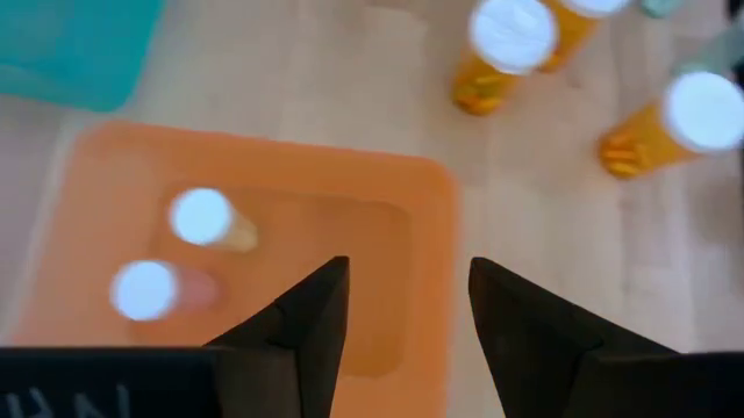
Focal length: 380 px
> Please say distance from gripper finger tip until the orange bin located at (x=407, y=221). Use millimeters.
139 millimeters.
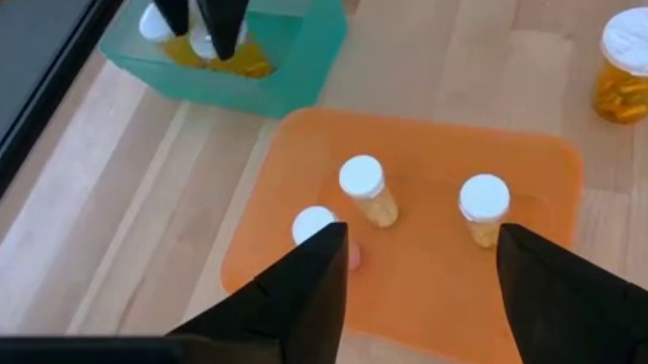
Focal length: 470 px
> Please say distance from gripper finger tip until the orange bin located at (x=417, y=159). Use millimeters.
215 millimeters.
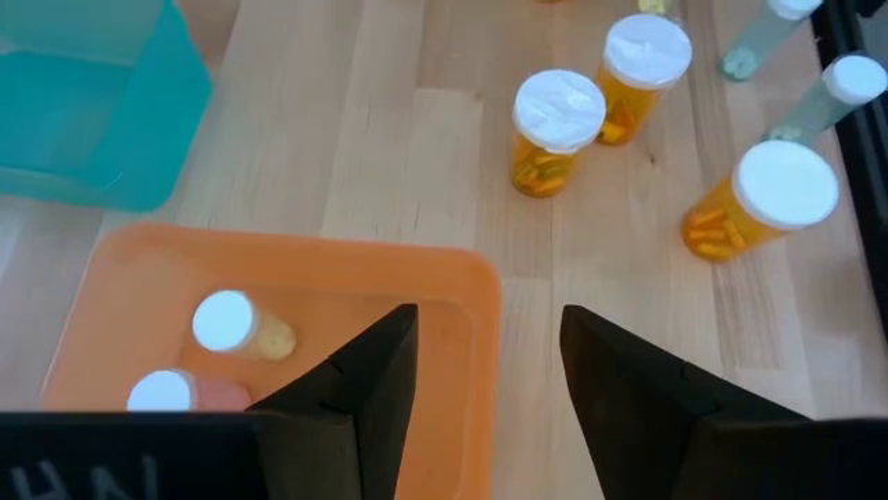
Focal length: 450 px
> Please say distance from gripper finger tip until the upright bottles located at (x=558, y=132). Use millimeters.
146 millimeters.
